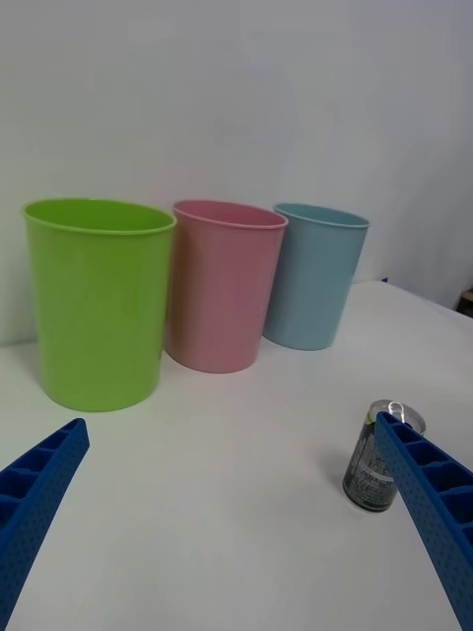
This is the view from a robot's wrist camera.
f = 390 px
Operator: the lime green bin located at column 97, row 301, width
1) 298 mm 2) 138 mm 3) 64 mm 4) 29 mm
Robot: 2) 138 mm
Operator: How long is the lime green bin located at column 97, row 301 in actual size?
1) 535 mm 2) 262 mm
Robot: 2) 262 mm
Operator: Seen from the camera, which is farther off, the pink bin located at column 222, row 284 or the lime green bin located at column 97, row 301?
1) the lime green bin 2) the pink bin
Robot: 2) the pink bin
Operator: How far does the camera sit from the light blue bin located at column 313, row 277?
1) 588 mm 2) 913 mm
Robot: 1) 588 mm
